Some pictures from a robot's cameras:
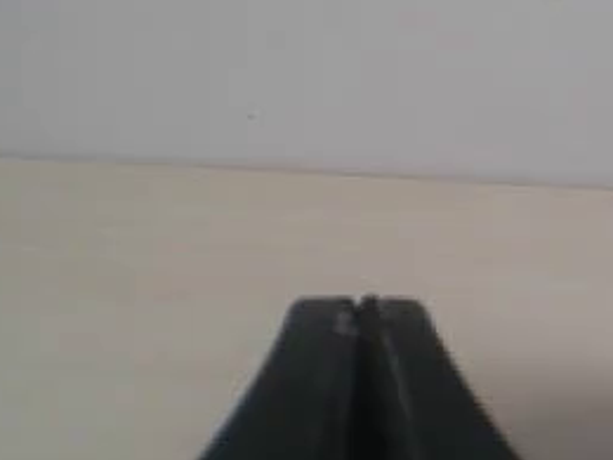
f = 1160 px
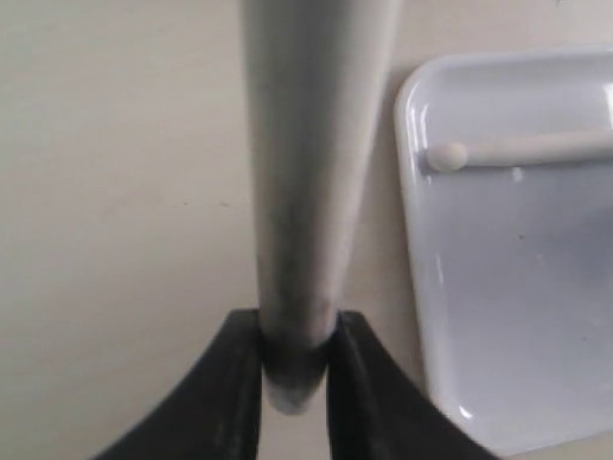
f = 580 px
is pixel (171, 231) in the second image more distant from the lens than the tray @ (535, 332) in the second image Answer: no
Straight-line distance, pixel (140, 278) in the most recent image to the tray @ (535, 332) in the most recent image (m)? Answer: roughly 0.196m
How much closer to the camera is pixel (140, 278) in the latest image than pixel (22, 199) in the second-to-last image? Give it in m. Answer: 0.413m
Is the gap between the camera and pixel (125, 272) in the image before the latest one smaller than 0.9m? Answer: yes
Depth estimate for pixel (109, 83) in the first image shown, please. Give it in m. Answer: roughly 0.691m
